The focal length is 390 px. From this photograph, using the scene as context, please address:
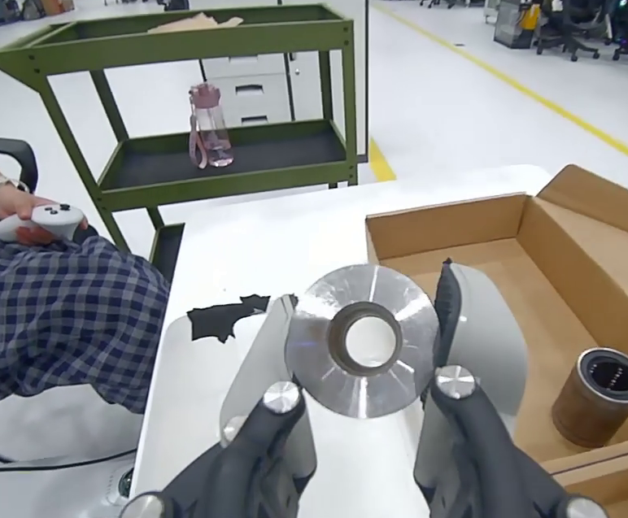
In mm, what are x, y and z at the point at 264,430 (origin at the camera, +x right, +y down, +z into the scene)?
(-11, 36, 82)

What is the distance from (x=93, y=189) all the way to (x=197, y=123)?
36.8cm

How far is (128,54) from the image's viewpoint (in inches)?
34.09

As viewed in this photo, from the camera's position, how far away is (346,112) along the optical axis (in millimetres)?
1012

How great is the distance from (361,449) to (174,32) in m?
0.869

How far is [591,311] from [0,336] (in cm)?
67.1

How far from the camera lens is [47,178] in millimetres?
2242

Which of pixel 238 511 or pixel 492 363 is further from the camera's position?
pixel 492 363

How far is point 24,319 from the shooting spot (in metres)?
0.505

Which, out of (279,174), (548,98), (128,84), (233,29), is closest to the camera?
(233,29)

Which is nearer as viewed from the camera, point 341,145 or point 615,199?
point 615,199

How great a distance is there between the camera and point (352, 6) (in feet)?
5.655

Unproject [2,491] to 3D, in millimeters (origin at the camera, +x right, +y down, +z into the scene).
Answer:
(-448, 331, 575)

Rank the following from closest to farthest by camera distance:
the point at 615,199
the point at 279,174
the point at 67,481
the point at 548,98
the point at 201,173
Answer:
1. the point at 615,199
2. the point at 67,481
3. the point at 279,174
4. the point at 201,173
5. the point at 548,98

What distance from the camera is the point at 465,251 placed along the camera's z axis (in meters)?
0.489

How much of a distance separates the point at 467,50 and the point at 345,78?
3.770 m

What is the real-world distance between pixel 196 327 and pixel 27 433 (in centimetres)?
102.4

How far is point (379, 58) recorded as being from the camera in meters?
3.805

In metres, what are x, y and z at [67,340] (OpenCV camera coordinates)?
(-0.295, 0.098, 0.504)

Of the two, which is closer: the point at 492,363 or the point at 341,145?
the point at 492,363

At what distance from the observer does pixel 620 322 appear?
31.9 centimetres

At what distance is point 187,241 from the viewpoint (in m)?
0.602

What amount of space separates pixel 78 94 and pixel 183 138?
266.3 centimetres
